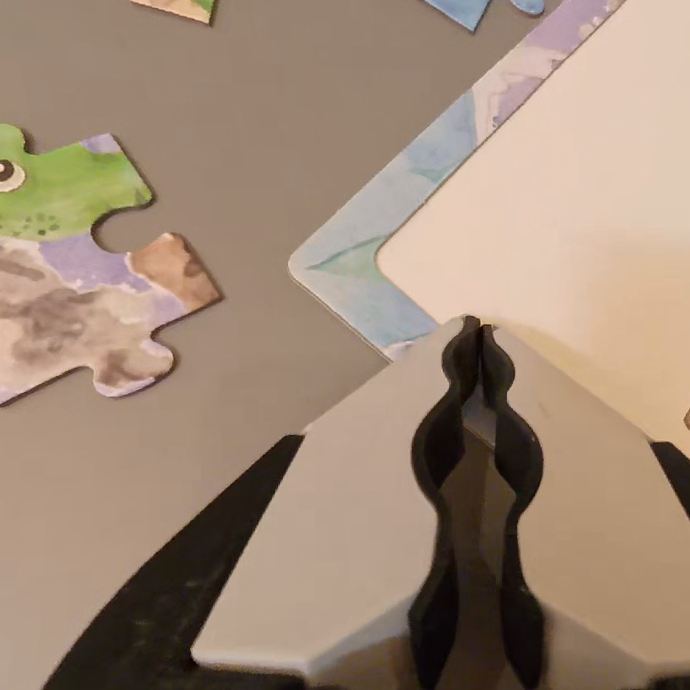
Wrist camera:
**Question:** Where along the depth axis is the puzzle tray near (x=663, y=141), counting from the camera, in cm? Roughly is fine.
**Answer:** Approximately 17 cm.

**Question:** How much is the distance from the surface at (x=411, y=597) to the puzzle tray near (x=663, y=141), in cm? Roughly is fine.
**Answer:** 17 cm or so.

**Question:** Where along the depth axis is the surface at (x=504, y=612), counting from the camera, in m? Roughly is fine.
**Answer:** Estimated at 0.12 m.

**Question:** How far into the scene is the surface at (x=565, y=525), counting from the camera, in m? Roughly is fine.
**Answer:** I'd say 0.07 m.

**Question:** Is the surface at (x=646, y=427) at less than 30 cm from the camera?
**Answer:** yes

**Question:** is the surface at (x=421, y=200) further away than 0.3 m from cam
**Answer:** no

